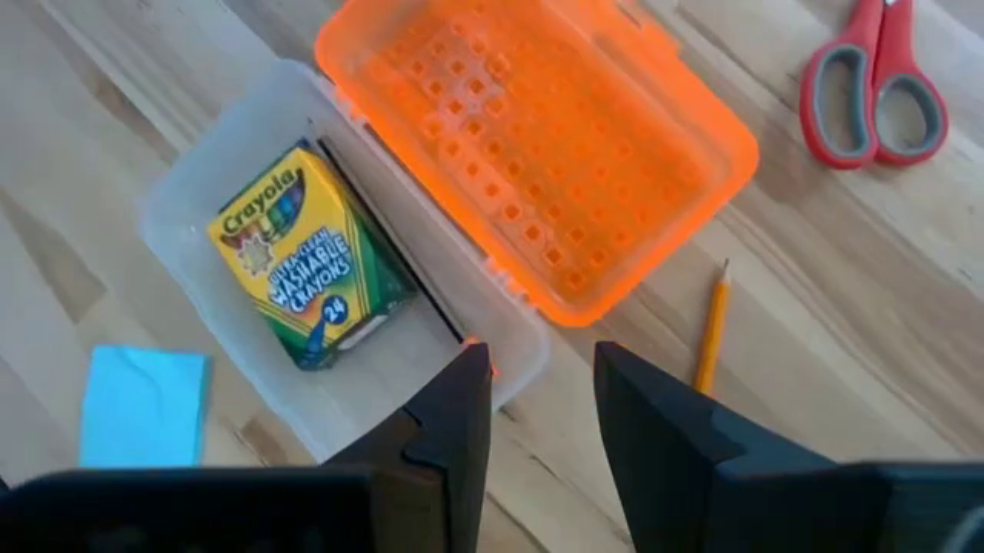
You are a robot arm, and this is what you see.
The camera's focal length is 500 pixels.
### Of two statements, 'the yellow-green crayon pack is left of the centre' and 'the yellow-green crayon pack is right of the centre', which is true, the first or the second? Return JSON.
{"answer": "the first"}

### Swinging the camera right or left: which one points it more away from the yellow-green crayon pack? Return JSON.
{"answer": "right"}

